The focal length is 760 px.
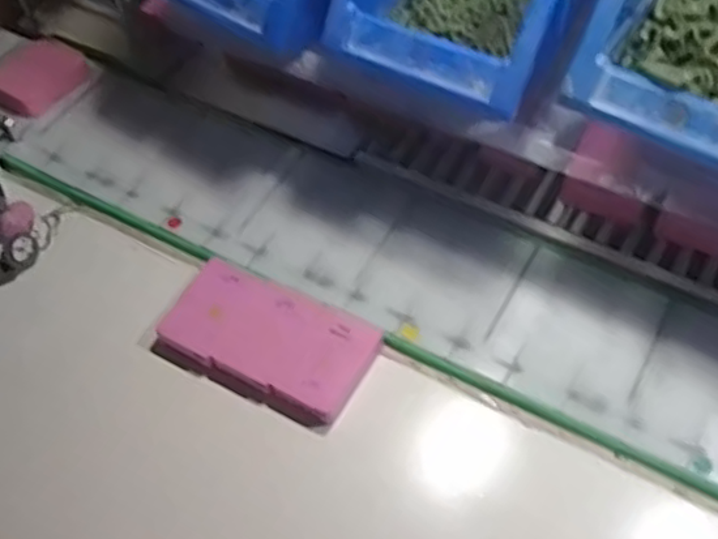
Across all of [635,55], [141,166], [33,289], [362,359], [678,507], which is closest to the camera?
[635,55]

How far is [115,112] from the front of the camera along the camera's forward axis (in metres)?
0.613

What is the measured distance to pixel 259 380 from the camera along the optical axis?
0.465 meters

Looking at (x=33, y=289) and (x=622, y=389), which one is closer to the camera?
(x=622, y=389)

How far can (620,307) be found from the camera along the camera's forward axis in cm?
49.3

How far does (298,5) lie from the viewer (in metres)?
0.459

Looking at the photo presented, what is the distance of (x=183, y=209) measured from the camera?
1.826ft

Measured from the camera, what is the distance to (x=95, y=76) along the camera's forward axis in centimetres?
63.1

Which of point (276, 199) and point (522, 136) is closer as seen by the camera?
point (522, 136)

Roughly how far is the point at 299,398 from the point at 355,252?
11.7cm

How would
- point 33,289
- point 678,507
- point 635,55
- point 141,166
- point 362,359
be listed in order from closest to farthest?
1. point 635,55
2. point 362,359
3. point 33,289
4. point 141,166
5. point 678,507

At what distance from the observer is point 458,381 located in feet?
1.564

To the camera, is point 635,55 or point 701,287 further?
point 701,287

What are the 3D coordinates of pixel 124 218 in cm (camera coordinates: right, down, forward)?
(-16.8, -3.5, 55.8)

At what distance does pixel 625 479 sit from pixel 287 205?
0.551 m

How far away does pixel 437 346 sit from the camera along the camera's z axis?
48.1 centimetres

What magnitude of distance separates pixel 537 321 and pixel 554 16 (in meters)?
0.182

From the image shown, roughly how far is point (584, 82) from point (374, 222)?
178 mm

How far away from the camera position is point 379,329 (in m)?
0.487

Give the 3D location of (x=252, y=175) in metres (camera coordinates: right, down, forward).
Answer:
(-0.078, -0.067, 0.572)

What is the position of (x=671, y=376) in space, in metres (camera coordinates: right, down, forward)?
(0.192, 0.067, 0.462)

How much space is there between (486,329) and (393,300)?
0.208 feet

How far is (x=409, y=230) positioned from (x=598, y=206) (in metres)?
0.135
